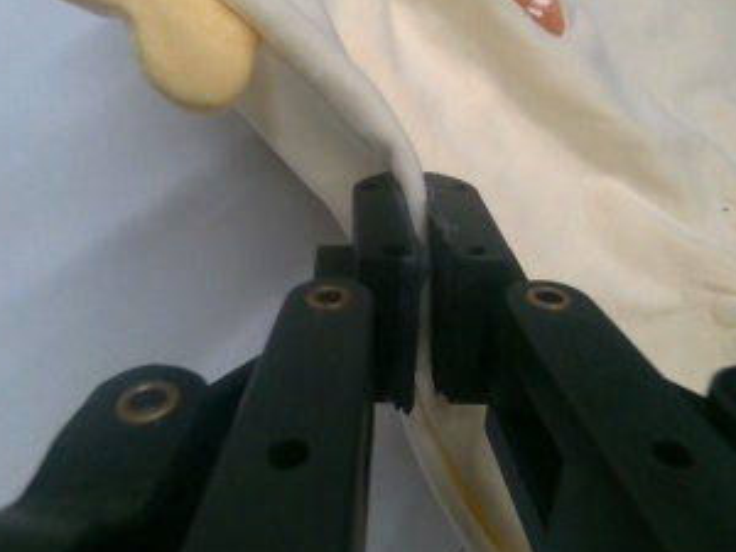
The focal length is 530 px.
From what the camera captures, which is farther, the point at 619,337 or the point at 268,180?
the point at 268,180

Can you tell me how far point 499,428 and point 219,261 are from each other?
0.332 ft

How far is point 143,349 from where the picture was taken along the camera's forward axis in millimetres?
141

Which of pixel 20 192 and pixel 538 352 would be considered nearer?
pixel 538 352

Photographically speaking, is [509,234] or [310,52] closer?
[310,52]

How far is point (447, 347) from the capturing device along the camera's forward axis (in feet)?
0.291

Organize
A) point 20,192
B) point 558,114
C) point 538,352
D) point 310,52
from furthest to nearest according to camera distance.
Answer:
point 558,114, point 20,192, point 310,52, point 538,352

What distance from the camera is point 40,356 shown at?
13.6 cm

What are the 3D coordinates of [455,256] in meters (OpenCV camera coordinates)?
(0.014, -0.003, 0.087)

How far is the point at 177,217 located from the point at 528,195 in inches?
4.37

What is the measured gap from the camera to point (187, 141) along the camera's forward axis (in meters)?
0.172

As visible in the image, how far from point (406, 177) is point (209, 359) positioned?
73mm

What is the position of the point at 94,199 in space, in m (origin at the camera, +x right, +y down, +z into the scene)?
(-0.081, -0.022, 0.157)

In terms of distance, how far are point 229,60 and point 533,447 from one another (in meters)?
0.082

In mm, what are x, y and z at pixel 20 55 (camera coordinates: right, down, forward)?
(-115, -73, 175)

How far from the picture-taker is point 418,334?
3.66 inches

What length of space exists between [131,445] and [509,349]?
51mm

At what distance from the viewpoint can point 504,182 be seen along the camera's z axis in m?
0.174

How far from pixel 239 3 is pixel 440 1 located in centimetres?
11.8

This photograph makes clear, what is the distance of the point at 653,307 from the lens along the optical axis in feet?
0.532

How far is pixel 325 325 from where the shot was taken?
0.243 ft

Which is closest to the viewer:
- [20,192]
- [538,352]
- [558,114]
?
[538,352]

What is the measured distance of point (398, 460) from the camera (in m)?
0.140
